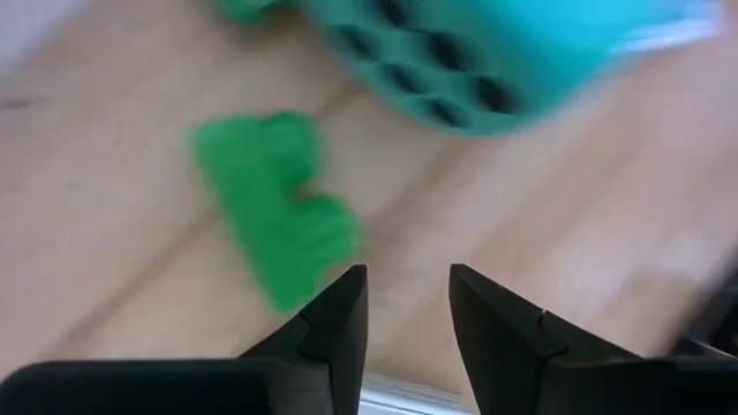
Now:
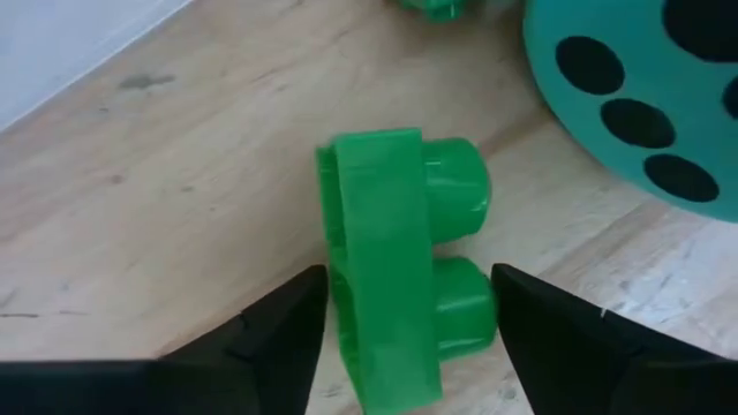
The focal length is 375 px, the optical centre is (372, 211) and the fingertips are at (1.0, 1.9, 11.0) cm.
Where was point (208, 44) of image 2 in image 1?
[70, 66]
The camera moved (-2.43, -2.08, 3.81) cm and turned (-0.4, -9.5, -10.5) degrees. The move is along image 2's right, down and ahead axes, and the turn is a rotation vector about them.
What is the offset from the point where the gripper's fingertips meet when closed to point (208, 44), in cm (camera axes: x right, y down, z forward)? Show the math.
In image 1: (70, 66)
Lens distortion: small, but there's too little parallax to triangulate reliably
Estimated depth ≈ 10.1 cm
Right of the camera = (x − centre x) × depth ÷ focal length = (208 − 372) × 10.1 ÷ 375 = -4.4 cm
Down from the camera = (y − centre y) × depth ÷ focal length = (44 − 211) × 10.1 ÷ 375 = -4.5 cm
Offset = (right, down, depth) − fingertips = (-4.4, -4.5, 10.1) − (1.0, 1.9, 11.0) = (-5.4, -6.4, -0.9) cm
Would the fingertips close on that exact spot? no
